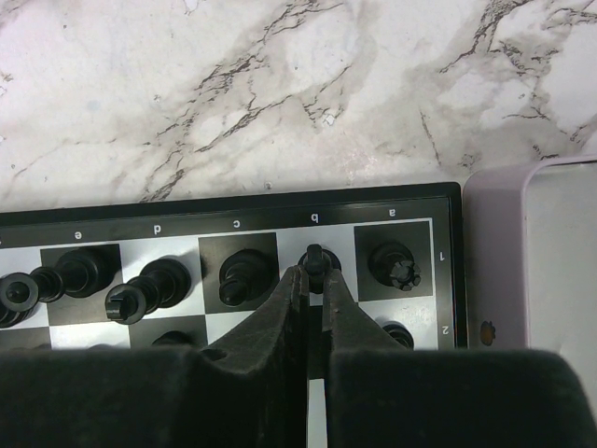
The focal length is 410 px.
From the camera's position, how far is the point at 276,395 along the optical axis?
70 mm

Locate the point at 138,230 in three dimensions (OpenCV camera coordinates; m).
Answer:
(-0.064, 0.002, 0.168)

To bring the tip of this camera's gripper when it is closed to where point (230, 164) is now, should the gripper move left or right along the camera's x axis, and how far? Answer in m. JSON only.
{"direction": "left", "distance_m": 0.037}

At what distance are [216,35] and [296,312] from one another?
0.13m

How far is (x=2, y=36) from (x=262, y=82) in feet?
0.37

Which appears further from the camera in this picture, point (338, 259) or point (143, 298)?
point (338, 259)

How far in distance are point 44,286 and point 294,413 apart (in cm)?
9.3

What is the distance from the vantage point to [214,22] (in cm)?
17.9

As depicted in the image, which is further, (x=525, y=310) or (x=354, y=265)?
(x=354, y=265)

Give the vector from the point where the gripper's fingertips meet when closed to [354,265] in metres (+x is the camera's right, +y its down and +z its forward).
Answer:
(0.016, -0.003, 0.017)

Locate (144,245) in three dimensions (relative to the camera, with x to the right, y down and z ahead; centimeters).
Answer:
(-6.2, 0.9, 16.8)

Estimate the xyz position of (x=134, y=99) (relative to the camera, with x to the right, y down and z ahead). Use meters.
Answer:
(-0.071, -0.054, 0.182)

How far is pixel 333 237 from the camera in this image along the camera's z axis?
0.17 metres

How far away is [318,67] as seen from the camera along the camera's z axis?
17.8 cm

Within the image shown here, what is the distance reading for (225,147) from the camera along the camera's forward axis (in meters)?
0.18

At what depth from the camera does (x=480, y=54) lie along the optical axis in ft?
0.57

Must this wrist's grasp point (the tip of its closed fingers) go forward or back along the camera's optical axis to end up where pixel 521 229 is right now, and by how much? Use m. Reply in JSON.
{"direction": "back", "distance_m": 0.020}

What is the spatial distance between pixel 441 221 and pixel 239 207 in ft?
0.27

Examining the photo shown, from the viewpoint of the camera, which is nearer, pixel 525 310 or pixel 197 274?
pixel 525 310

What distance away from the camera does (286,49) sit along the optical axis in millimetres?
178

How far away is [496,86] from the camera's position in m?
0.17

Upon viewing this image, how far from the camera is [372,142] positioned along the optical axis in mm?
179

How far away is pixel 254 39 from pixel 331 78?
0.04 metres

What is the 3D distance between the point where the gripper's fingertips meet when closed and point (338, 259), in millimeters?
20
